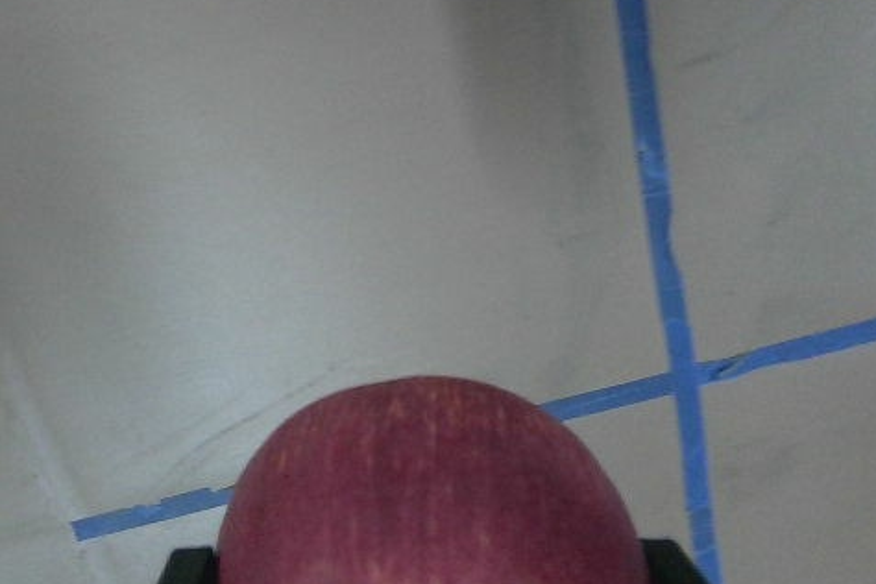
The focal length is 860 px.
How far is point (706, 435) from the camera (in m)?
0.343
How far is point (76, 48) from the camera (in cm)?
28.3
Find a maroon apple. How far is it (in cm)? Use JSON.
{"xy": [429, 549], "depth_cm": 11.4}
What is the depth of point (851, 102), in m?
0.297
